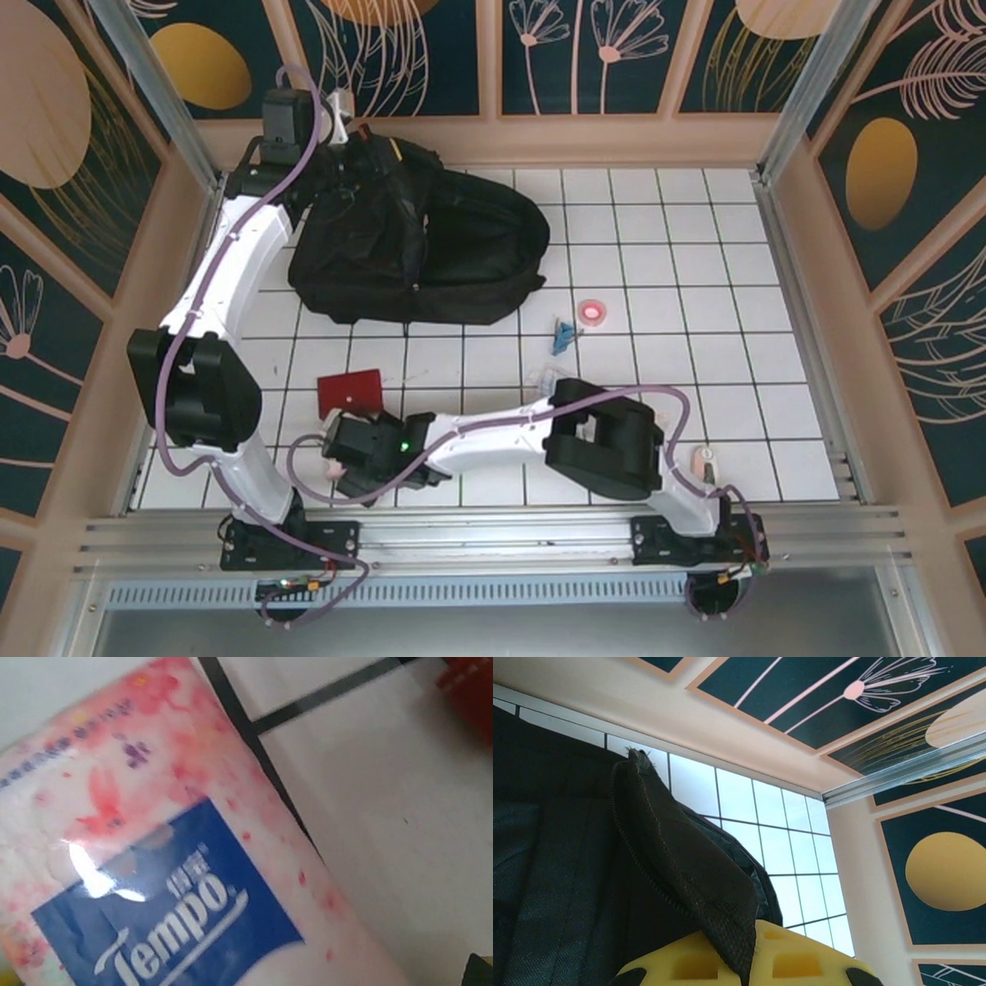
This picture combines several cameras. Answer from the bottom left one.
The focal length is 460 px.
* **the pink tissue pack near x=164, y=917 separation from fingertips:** 3.4 centimeters
